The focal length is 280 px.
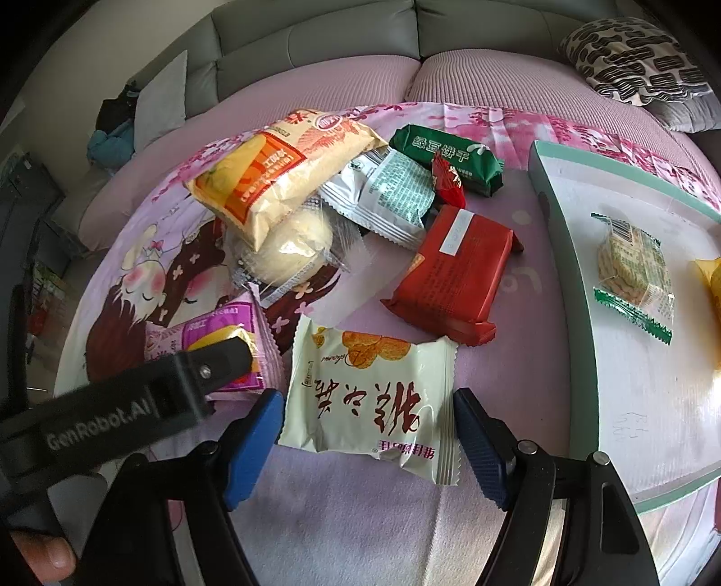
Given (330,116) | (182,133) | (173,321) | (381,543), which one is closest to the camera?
(381,543)

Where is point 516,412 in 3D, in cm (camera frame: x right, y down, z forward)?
(6.8, 4.3, 10.6)

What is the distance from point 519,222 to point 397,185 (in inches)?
3.30

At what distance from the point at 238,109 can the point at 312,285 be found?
65.4 cm

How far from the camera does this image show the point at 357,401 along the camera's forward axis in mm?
106

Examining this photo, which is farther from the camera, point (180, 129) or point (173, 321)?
point (180, 129)

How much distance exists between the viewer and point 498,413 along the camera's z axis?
10.9cm

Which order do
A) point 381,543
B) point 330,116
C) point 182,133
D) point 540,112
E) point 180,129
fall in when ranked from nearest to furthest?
point 381,543, point 330,116, point 540,112, point 182,133, point 180,129

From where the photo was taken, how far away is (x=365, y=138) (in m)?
0.125

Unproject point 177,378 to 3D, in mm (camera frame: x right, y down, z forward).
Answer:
(-54, 17, 65)

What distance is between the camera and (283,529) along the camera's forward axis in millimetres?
102

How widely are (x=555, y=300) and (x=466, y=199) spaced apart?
9.1 centimetres

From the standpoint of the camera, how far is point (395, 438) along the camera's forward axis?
0.321 feet

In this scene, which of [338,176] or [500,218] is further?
[500,218]

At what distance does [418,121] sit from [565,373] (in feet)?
0.873

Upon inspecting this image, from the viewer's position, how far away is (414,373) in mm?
103

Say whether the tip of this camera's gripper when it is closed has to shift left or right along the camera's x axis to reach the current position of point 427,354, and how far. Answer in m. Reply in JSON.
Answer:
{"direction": "right", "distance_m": 0.024}

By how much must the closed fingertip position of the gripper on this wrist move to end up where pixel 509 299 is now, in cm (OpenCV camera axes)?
(7.4, -4.6, 0.2)

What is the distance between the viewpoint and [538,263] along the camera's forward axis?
0.136 metres

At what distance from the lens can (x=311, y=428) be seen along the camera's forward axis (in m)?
0.108

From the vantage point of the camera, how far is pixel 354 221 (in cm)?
14.9

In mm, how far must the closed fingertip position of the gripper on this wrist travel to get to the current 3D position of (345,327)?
38

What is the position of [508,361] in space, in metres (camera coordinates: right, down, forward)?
(0.067, 0.021, 0.118)

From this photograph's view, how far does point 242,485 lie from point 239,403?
8.1cm

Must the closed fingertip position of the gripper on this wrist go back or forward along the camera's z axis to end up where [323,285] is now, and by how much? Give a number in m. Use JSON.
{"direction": "forward", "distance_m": 0.033}

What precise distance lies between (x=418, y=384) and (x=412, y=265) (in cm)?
5.6

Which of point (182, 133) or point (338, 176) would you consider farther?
point (182, 133)
